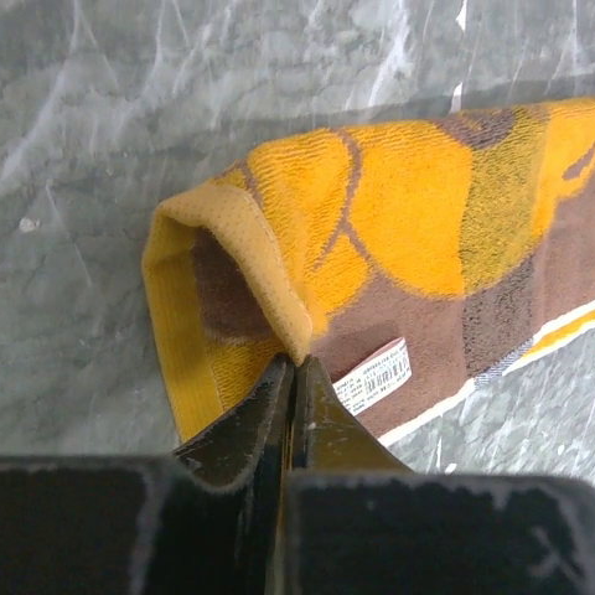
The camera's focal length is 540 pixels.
Only counting the approach direction, the towel at (467, 232) is forward of the fingertip plane by 7.4 cm.
The side offset from the fingertips to the towel at (467, 232) works out to 6.3 cm right.
